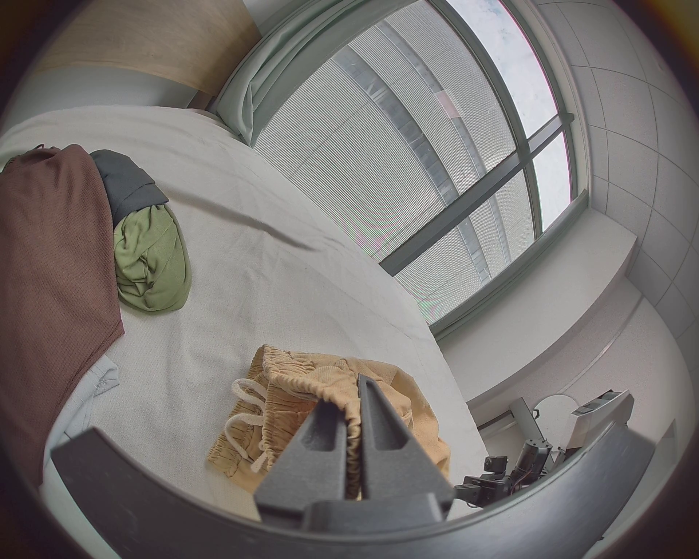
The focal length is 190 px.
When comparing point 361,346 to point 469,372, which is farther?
point 469,372

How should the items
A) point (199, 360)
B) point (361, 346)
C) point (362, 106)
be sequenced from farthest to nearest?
point (362, 106) > point (361, 346) > point (199, 360)

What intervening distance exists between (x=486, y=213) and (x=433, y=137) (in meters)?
0.78

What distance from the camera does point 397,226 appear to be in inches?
54.22

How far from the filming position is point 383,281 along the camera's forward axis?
1125 mm

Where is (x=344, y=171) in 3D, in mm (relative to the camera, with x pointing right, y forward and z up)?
(-26, 1064, 663)

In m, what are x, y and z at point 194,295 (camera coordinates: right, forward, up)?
(-0.199, 0.201, -0.020)

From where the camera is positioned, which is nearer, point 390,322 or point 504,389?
point 390,322

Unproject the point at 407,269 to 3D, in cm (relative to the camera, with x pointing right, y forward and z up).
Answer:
(48.0, 151.4, 8.9)

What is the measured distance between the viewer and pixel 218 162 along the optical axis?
0.43m

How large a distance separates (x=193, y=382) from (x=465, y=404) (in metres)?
1.21

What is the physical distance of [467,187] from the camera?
1.27m

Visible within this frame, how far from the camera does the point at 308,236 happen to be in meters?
0.64

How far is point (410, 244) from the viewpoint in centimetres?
144.1

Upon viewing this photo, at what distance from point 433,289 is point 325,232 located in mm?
1283

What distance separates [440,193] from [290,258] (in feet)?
4.34

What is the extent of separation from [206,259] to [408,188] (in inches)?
51.34

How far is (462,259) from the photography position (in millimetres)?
1552

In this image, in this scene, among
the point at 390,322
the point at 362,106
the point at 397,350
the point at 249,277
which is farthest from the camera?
the point at 362,106

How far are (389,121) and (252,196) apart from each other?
38.40 inches

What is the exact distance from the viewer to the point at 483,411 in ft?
5.52

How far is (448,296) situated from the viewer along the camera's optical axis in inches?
70.55

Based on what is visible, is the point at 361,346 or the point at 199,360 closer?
the point at 199,360
